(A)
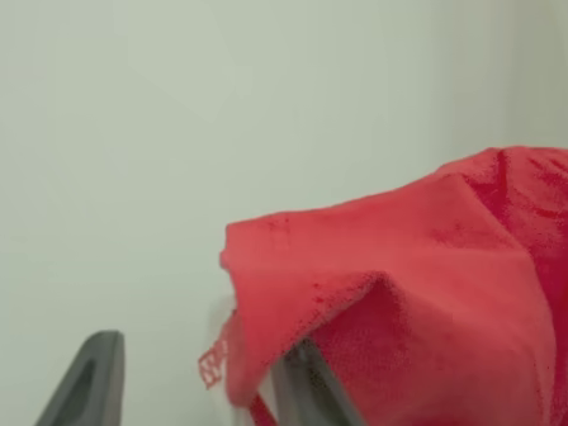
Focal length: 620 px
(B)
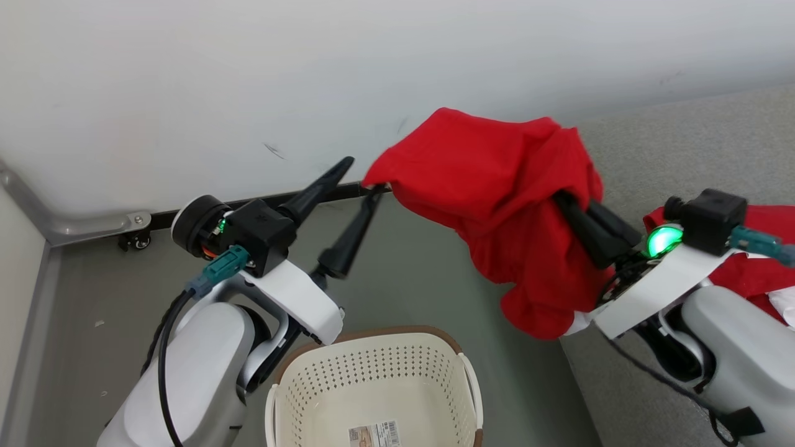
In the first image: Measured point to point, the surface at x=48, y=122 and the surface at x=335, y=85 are 21.3 in apart.
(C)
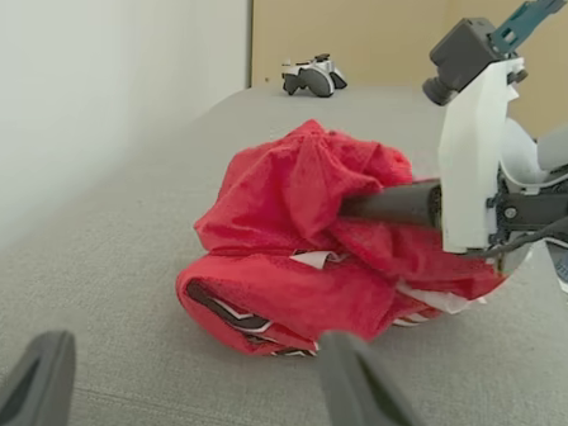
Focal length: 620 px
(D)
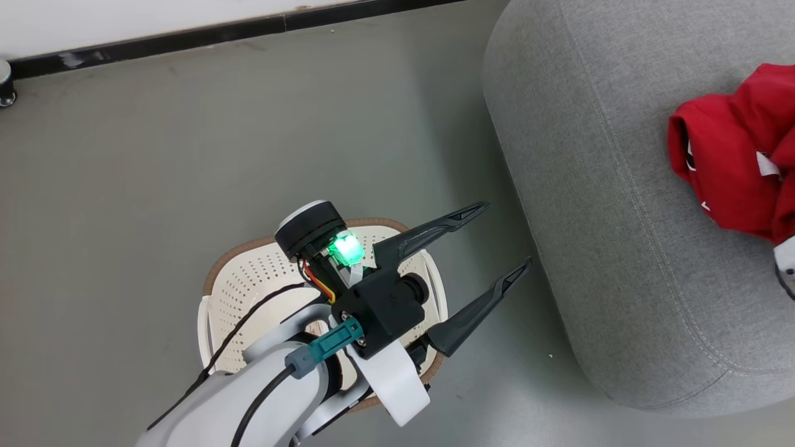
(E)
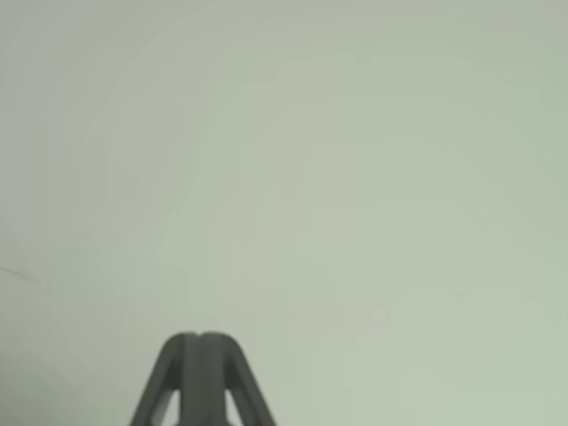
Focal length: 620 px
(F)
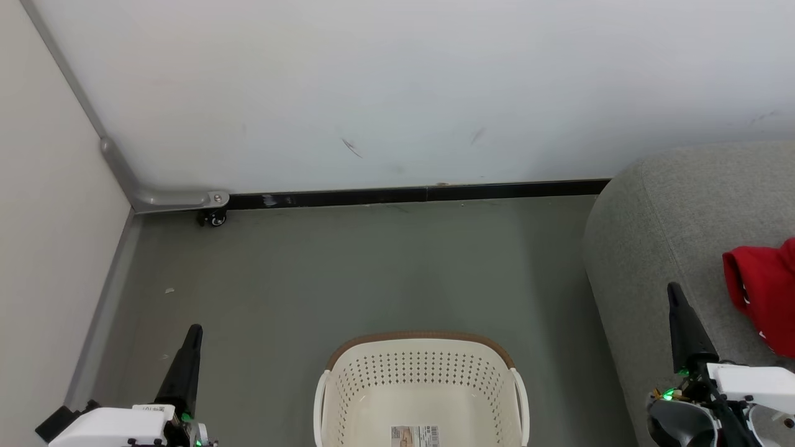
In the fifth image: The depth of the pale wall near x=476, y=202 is 19.4 in.
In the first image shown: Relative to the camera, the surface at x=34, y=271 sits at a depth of 27.6 in.
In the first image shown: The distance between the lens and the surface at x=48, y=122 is 28.0 in.
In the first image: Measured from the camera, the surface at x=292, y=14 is 39.8 in away.
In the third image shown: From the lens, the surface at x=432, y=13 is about 81.7 in away.
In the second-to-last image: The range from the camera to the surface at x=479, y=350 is 21.1 in.
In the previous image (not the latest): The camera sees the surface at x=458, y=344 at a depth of 21.1 in.
